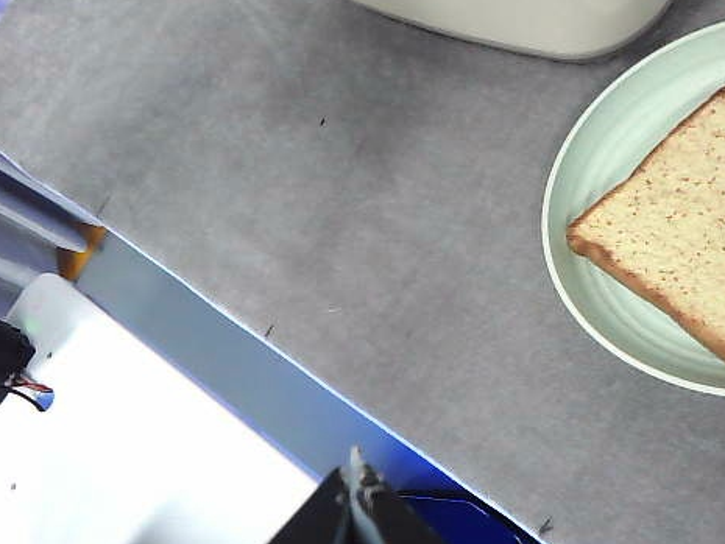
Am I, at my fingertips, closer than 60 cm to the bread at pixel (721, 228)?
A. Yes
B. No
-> A
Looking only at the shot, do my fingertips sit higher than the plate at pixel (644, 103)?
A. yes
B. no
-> B
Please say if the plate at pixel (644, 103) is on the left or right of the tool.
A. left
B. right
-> B
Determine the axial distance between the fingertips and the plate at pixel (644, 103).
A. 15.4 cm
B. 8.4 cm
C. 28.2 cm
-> C
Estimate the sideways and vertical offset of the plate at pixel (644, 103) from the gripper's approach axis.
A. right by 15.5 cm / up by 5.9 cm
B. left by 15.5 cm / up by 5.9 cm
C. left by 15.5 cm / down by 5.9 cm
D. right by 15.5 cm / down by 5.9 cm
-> A
